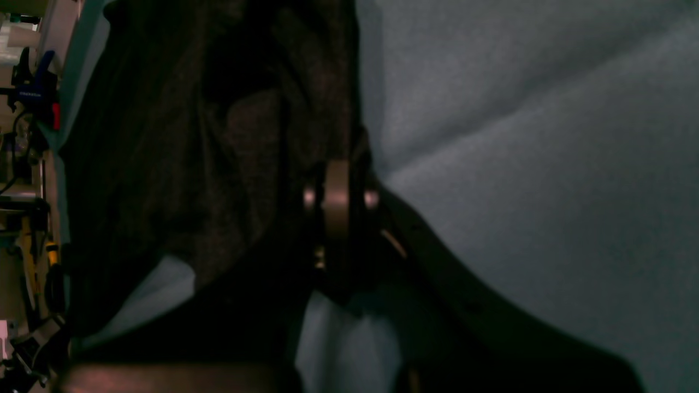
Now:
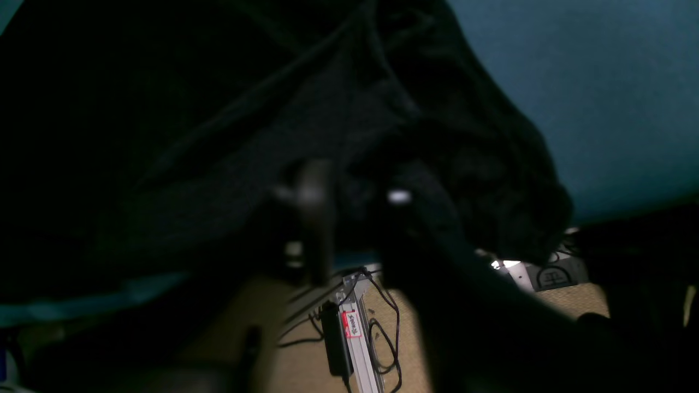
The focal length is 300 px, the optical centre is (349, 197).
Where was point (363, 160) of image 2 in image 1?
moved
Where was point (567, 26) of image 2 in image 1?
out of view
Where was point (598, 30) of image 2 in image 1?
out of view
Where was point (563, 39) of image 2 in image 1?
out of view
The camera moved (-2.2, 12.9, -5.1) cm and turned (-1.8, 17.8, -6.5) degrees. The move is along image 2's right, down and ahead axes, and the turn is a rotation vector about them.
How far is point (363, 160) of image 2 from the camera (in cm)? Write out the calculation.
Same point in image 1: it moved, so can't triangulate
Estimated depth ≈ 12.1 cm
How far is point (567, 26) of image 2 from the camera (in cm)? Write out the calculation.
Same point in image 1: out of view, so can't triangulate
Estimated depth ≈ 12.8 cm
